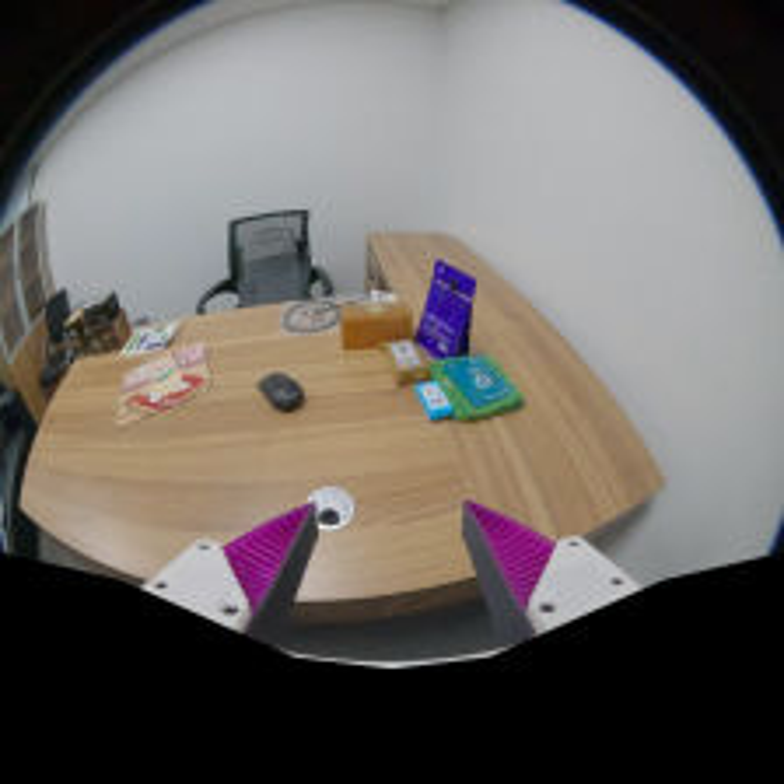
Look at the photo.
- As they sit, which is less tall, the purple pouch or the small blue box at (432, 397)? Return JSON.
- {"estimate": "small blue box"}
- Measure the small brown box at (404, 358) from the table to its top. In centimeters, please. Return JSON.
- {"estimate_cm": 3.4}
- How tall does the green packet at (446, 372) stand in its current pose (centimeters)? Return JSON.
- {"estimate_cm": 3.5}
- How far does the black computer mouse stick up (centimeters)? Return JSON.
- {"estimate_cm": 3.3}
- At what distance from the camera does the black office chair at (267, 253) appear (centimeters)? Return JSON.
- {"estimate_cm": 121.1}
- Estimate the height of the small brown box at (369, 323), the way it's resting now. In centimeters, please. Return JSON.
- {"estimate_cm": 7.7}
